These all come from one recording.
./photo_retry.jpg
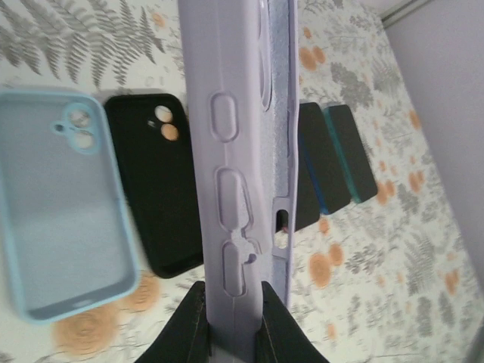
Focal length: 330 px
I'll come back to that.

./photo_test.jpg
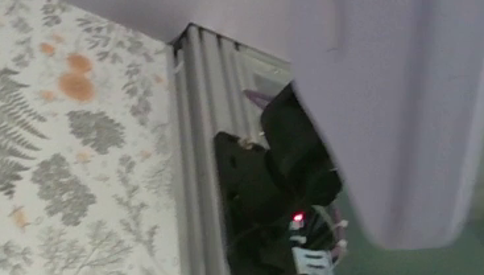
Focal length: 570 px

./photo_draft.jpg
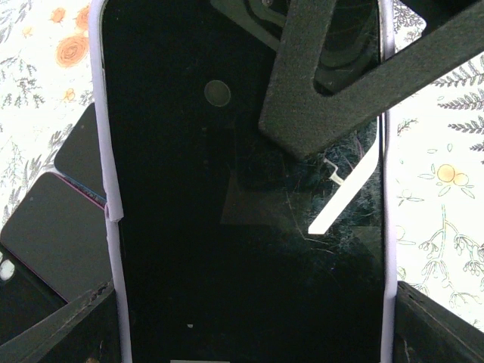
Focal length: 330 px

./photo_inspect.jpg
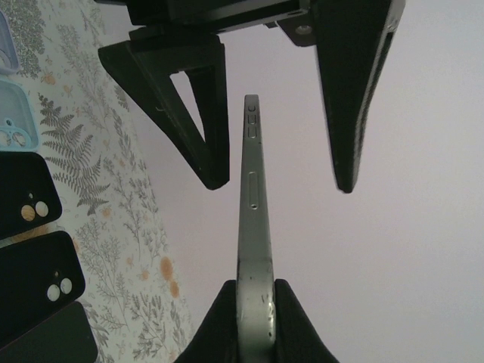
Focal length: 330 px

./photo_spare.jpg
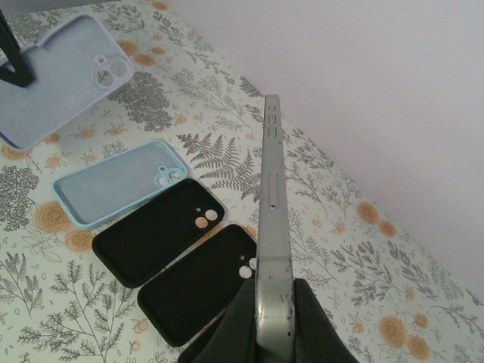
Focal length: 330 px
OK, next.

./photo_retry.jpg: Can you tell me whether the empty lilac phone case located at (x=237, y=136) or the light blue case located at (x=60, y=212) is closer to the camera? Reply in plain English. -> The empty lilac phone case, by the look of it.
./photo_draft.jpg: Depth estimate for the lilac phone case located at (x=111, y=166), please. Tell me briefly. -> Depth: 82 millimetres.
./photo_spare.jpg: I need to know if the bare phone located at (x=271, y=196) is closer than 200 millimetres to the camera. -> yes
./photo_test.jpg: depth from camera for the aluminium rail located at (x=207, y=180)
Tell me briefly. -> Roughly 590 millimetres from the viewpoint.
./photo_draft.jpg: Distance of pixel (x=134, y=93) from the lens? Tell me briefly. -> Approximately 82 millimetres.
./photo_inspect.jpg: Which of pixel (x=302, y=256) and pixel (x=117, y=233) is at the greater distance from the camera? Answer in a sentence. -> Pixel (x=302, y=256) is the more distant one.
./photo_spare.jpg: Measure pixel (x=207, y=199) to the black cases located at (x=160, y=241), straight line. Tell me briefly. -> 86 millimetres or so.
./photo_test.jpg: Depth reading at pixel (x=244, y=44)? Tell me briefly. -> 838 millimetres.
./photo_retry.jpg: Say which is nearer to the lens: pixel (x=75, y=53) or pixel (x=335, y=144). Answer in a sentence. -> Pixel (x=75, y=53) sits closer.
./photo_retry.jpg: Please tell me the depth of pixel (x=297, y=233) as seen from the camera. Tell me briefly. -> Maybe 374 millimetres.
